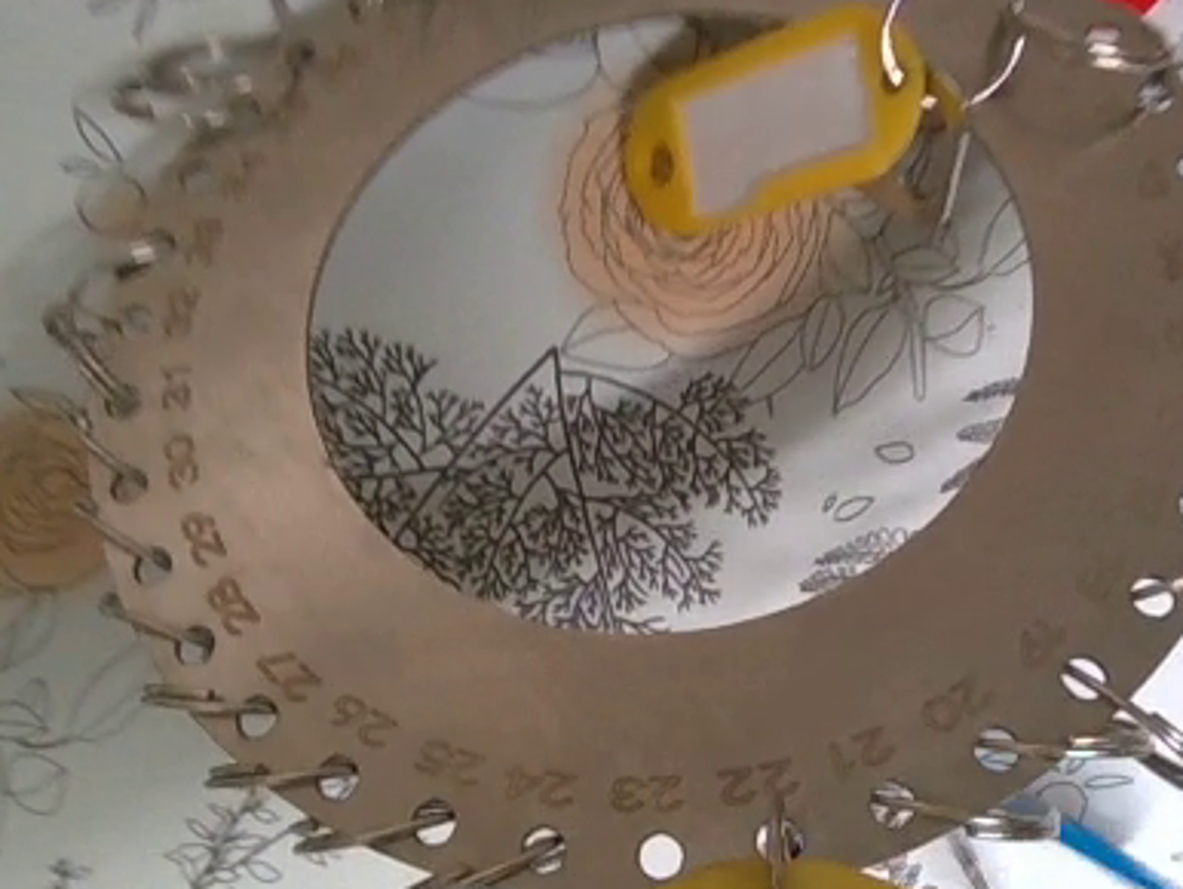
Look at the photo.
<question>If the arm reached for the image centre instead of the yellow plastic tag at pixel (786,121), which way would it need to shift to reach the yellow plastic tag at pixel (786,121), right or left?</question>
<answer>right</answer>
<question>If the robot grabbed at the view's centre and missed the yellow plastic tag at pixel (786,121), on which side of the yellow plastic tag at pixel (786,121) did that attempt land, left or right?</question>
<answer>left</answer>
